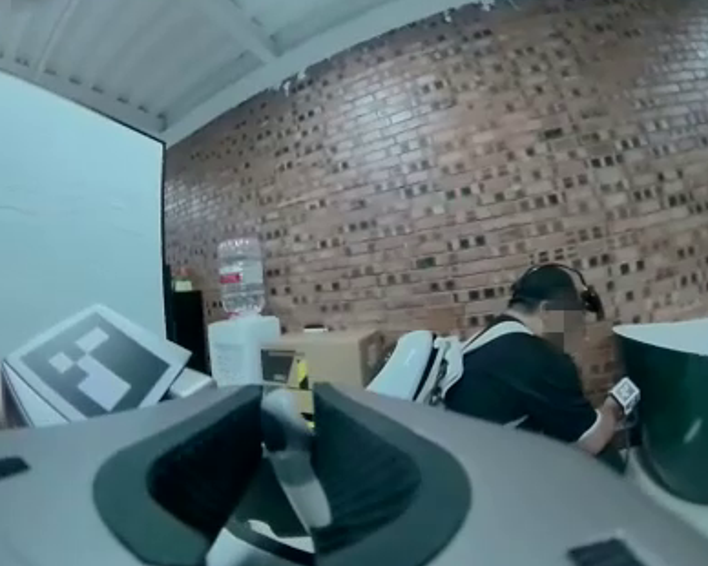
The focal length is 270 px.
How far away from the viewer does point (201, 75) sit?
1697 mm

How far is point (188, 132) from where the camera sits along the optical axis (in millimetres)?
1915

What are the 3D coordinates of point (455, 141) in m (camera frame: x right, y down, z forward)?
(0.542, -0.692, 1.293)

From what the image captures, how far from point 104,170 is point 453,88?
168.8cm

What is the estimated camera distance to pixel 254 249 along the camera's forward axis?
146.2 cm

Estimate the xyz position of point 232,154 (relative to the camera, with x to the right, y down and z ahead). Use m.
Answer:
(-0.879, -0.957, 1.755)

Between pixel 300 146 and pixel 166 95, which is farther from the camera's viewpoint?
pixel 166 95

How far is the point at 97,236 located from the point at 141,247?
18.7cm

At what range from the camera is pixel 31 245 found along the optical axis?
43.1cm

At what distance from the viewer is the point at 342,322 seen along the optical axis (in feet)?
5.05

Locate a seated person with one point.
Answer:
(530, 366)

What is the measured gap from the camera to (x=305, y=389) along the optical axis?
1235mm

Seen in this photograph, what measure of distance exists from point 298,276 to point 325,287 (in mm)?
189

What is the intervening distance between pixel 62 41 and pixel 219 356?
8.390ft

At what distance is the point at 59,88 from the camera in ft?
3.54

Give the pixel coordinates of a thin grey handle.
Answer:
(287, 470)

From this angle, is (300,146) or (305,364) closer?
(305,364)

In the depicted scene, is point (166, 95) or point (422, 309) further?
point (166, 95)

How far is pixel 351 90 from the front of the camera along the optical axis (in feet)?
4.72
